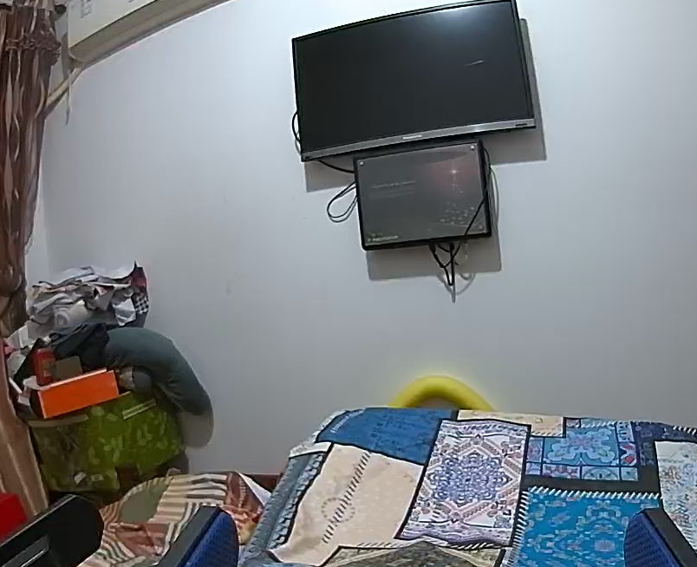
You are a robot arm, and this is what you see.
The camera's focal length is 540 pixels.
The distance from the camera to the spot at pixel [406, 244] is 158 cm.
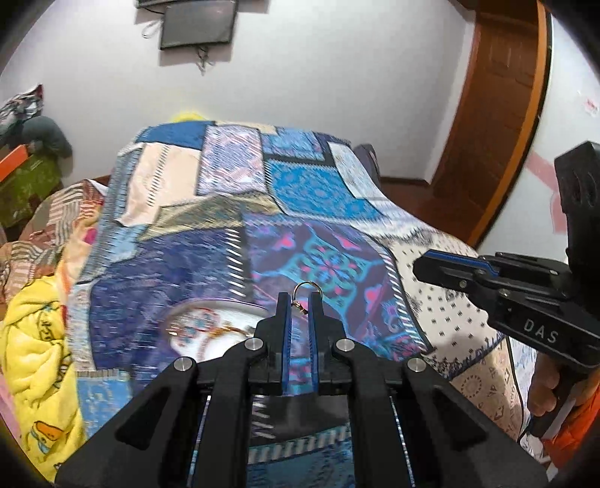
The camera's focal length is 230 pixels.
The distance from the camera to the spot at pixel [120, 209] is 36 cm.
